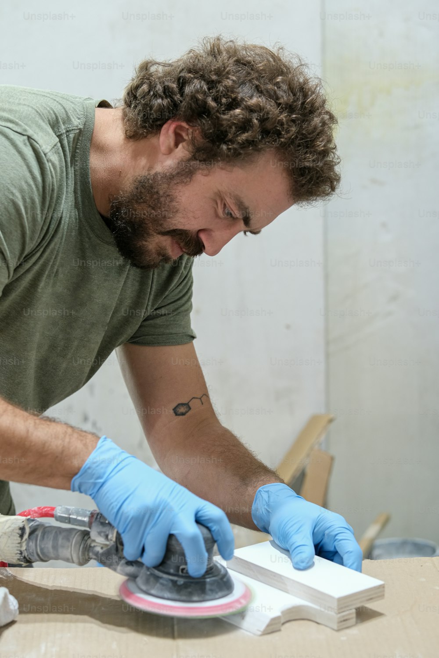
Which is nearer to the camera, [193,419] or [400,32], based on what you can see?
[193,419]

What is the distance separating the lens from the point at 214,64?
1.27 m

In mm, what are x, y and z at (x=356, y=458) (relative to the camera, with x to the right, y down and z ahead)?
(625, 589, 2781)

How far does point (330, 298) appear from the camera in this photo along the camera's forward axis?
8.93 feet

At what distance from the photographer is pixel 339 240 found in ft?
8.87

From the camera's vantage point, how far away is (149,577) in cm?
100

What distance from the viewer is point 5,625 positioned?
970 mm

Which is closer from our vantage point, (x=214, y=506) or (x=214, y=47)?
(x=214, y=506)

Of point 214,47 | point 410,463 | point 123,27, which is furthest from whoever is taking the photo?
point 410,463

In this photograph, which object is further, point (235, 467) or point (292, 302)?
point (292, 302)

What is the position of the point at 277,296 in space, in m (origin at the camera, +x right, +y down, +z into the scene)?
(0.24, -0.14, 2.58)

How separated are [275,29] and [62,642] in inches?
90.5

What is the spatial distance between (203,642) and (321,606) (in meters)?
0.20

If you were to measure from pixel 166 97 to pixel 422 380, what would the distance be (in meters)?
1.88

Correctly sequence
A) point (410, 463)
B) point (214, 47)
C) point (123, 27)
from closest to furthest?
point (214, 47), point (123, 27), point (410, 463)

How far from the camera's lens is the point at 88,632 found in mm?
957

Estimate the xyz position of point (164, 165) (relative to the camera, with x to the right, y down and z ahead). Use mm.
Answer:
(-116, -346, 1289)

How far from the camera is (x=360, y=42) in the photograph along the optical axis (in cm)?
256

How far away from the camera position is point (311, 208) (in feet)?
8.38

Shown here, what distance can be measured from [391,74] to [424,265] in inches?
32.3

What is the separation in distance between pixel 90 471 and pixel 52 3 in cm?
191

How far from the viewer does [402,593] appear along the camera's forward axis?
1121 millimetres

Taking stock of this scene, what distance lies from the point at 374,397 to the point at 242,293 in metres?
0.79
